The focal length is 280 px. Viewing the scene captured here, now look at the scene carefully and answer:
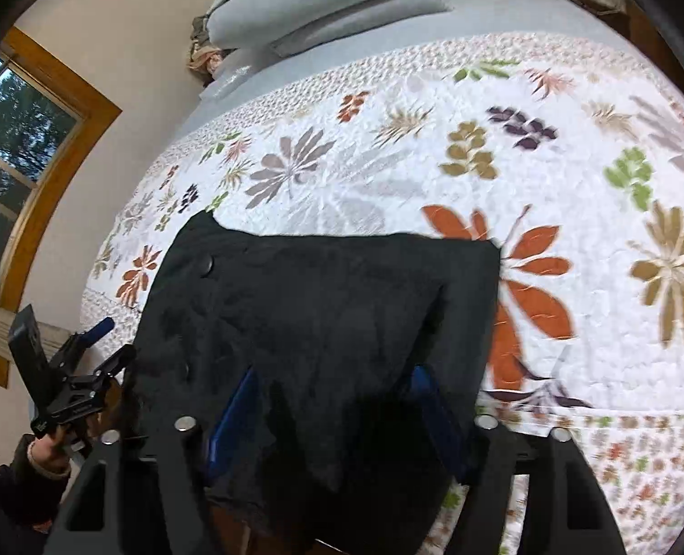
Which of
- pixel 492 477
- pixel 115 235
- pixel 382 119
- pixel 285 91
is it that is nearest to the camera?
pixel 492 477

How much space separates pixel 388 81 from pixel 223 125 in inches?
19.64

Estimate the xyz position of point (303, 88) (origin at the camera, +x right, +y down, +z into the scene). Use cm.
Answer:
(-8.4, -43.9, 52.9)

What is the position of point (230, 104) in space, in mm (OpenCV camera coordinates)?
(-353, -571, 723)

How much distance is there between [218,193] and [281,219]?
0.698 ft

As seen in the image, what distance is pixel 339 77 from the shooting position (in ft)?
1.553

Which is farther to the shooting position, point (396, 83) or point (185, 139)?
point (185, 139)

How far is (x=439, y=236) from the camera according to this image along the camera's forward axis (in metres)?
0.202

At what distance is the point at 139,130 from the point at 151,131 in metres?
0.085

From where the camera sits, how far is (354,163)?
0.304 metres

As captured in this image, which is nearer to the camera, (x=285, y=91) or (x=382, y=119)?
(x=382, y=119)

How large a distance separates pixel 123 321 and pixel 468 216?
1.975 feet

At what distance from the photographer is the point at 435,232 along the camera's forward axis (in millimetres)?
205

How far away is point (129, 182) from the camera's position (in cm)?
118.1

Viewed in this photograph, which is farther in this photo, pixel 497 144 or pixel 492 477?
pixel 497 144

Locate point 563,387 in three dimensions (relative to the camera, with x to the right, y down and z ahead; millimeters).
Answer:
(133, 62, 116)

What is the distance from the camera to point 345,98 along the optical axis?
0.415 metres

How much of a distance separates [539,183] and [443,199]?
0.087 metres

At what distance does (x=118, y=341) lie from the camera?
0.412 meters

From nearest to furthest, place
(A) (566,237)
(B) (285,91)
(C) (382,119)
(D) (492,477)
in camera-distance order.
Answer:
(D) (492,477)
(A) (566,237)
(C) (382,119)
(B) (285,91)

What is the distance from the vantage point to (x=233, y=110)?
673mm

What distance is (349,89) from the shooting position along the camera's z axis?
425mm

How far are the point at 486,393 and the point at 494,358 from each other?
0.073 feet
